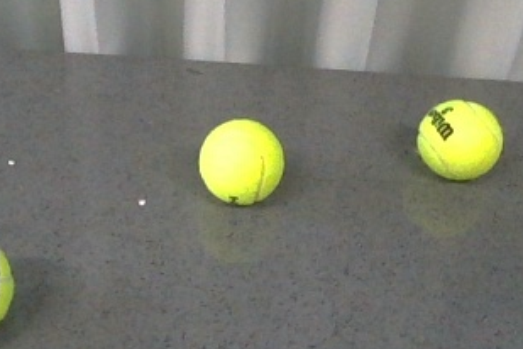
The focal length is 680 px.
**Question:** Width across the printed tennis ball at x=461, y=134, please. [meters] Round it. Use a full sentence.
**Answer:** To grasp the printed tennis ball at x=461, y=134, the gripper must open about 0.07 m.

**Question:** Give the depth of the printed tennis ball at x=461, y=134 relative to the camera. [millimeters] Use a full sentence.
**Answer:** Seen from the camera, the printed tennis ball at x=461, y=134 lies at a depth of 556 mm.

